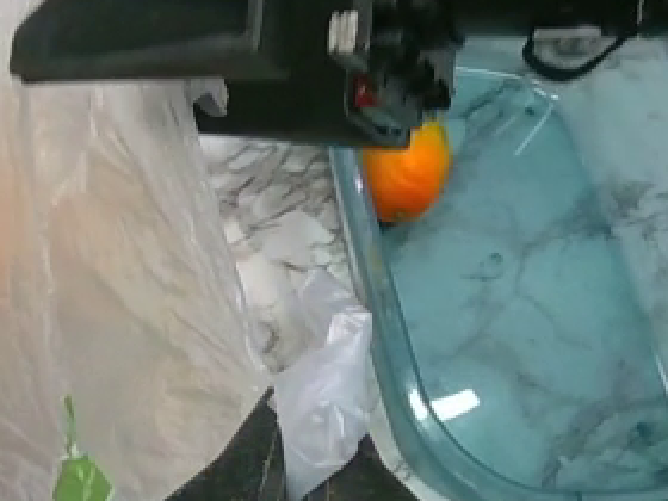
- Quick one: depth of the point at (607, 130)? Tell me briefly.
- It's roughly 25.6 inches from the lens.
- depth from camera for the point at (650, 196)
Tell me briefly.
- The point at (650, 196) sits about 24.9 inches away.
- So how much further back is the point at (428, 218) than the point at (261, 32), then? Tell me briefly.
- The point at (428, 218) is farther by 15.1 inches.
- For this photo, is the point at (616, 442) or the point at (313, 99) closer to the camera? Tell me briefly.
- The point at (313, 99), by the look of it.
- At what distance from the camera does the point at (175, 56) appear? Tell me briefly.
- Approximately 8.6 inches.
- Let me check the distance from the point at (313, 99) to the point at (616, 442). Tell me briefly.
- Somewhere around 13.5 inches.
